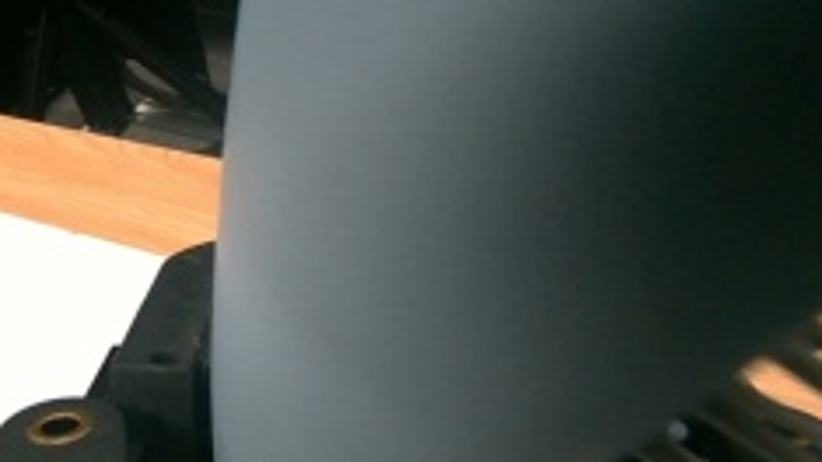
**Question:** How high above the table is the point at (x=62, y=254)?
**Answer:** It's 0.0 cm up.

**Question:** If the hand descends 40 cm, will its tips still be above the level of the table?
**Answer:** No

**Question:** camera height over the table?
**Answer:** It's 30.2 cm up.

